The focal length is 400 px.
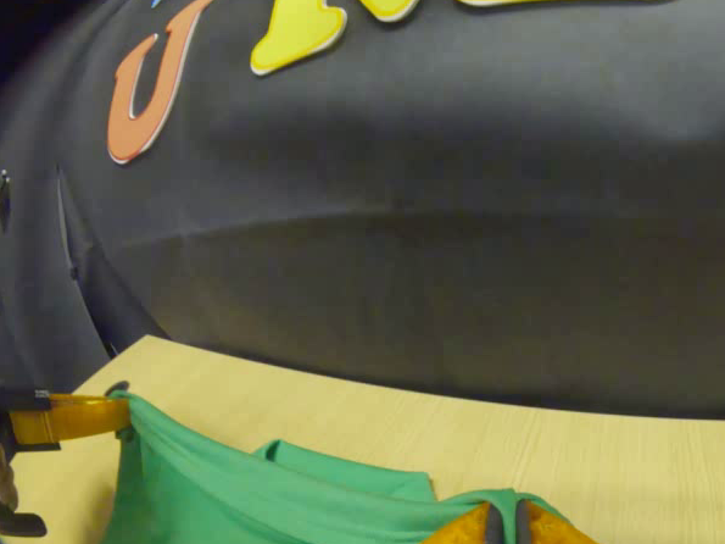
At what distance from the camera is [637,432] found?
214mm

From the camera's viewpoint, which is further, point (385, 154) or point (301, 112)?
point (301, 112)

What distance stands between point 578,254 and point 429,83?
0.554 feet

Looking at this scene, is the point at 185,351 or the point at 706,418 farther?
the point at 185,351

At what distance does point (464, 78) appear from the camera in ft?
0.740

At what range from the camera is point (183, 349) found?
591 millimetres

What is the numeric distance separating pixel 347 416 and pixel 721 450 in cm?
32.1

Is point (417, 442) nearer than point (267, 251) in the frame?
Yes

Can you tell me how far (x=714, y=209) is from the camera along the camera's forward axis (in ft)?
0.521

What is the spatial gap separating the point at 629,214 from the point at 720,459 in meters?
0.214

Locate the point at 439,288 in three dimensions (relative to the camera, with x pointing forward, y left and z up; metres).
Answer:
(0.297, -0.059, -0.014)

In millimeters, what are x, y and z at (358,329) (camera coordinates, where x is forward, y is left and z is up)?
(366, 4, -61)

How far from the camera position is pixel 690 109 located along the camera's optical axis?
0.485 feet

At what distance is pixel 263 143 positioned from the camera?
344 mm

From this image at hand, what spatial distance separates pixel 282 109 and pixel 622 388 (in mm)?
397

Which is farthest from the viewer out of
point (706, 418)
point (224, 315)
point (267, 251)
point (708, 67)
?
point (224, 315)

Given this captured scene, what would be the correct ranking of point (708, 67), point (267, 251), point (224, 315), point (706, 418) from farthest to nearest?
1. point (224, 315)
2. point (267, 251)
3. point (706, 418)
4. point (708, 67)

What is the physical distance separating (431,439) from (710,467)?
0.722 feet

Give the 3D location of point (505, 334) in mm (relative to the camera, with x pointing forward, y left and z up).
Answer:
(282, -109, -54)

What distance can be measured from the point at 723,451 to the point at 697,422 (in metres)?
0.041

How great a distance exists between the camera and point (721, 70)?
12.5 centimetres

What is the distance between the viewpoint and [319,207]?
1.086ft

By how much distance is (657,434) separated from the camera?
204 mm
